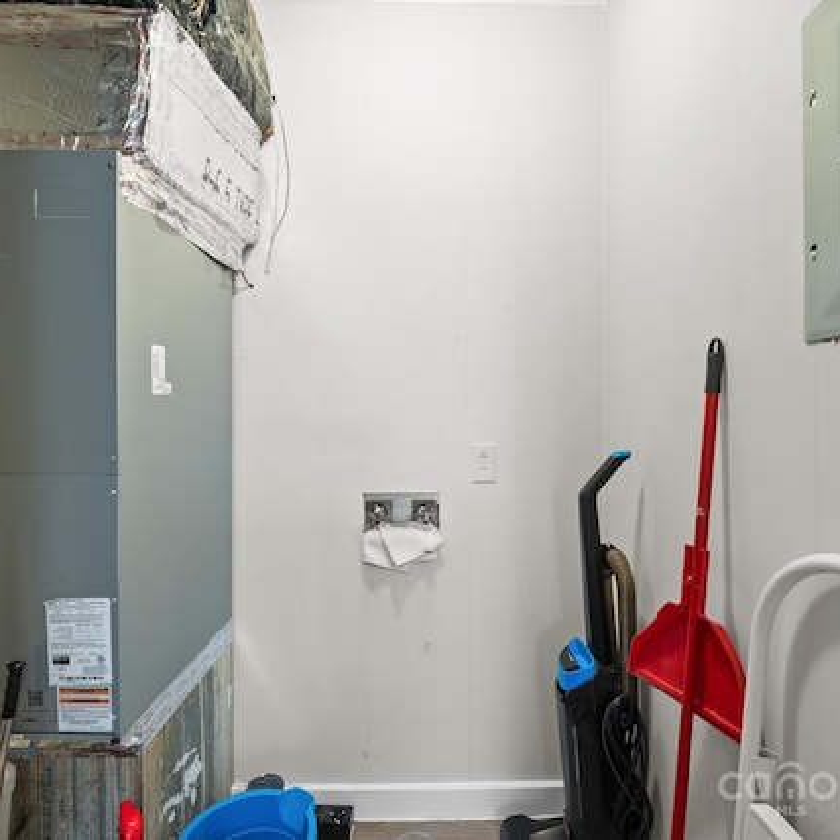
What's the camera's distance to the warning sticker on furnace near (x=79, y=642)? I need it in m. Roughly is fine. Maybe 1.1 meters.
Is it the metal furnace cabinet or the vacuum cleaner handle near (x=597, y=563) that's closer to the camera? the metal furnace cabinet
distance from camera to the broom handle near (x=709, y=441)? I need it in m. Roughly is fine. I'd say 1.1 meters.
